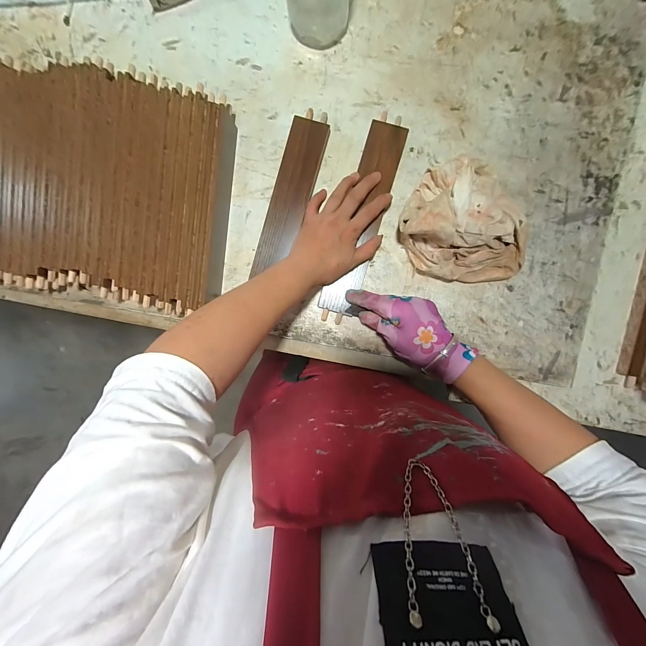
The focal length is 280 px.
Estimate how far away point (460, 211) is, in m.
0.317
